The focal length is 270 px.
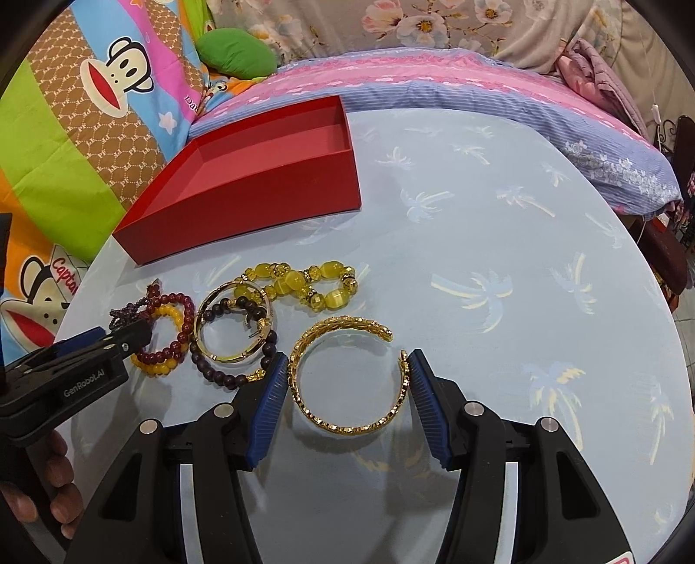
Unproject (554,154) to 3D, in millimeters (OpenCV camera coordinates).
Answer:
(267, -178, 237)

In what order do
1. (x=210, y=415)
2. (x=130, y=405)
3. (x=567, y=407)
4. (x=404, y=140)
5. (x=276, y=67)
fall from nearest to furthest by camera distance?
(x=210, y=415) → (x=567, y=407) → (x=130, y=405) → (x=404, y=140) → (x=276, y=67)

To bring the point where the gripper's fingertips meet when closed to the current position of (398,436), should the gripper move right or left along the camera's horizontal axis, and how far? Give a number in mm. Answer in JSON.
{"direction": "right", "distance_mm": 21}

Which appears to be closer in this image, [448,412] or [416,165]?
[448,412]

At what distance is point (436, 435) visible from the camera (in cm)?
7.3

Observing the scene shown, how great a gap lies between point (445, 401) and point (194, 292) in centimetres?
18.6

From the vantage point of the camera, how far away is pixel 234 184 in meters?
0.17

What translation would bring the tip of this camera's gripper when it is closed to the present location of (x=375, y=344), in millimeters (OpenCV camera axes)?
(13, -9, 8)

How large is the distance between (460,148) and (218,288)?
277 millimetres

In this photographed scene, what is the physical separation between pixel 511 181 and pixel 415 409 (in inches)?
8.62

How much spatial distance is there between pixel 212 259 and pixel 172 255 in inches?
2.32

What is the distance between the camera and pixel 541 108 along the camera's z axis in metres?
0.31

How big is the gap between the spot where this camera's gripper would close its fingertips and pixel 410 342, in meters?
0.03

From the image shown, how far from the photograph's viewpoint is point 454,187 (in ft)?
0.68

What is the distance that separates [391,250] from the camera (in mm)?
173

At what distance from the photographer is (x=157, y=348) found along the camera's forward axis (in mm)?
156

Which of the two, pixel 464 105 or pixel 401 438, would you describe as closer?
pixel 401 438

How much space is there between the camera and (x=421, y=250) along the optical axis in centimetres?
16.9

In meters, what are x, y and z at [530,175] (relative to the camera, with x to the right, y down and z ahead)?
(0.184, -0.119, 0.208)

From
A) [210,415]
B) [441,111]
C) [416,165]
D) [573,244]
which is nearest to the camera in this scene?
[210,415]

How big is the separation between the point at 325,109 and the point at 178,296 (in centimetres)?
31.9

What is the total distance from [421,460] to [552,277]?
0.451 feet

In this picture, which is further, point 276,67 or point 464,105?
point 276,67

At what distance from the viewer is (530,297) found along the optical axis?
135mm

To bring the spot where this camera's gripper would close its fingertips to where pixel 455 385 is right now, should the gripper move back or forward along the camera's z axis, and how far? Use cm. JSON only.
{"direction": "back", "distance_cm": 4.0}

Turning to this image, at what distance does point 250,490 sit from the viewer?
98 millimetres

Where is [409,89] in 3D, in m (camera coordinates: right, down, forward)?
(0.108, -0.357, 0.367)
